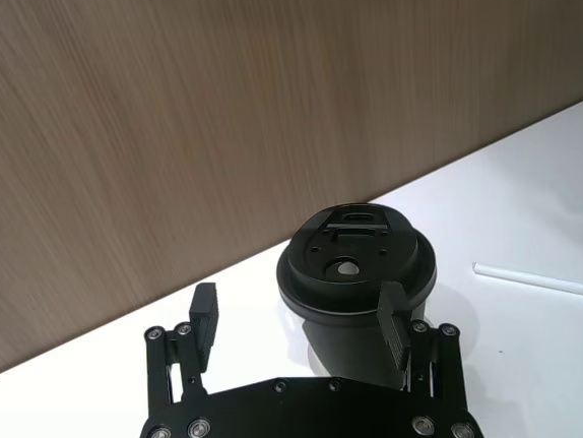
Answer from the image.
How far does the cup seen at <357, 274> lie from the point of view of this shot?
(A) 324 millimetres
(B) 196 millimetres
(B) 196 millimetres
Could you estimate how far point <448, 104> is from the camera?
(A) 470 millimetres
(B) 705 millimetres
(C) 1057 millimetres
(A) 470 millimetres
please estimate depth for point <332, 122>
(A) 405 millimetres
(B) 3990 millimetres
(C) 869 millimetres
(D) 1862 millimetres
(A) 405 millimetres
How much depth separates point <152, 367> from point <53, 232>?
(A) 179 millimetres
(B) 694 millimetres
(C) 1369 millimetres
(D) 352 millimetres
(A) 179 millimetres
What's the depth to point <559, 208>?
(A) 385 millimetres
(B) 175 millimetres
(A) 385 millimetres
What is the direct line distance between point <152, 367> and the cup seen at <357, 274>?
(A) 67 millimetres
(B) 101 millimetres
(B) 101 millimetres
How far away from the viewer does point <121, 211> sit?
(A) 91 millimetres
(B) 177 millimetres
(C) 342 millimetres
(C) 342 millimetres
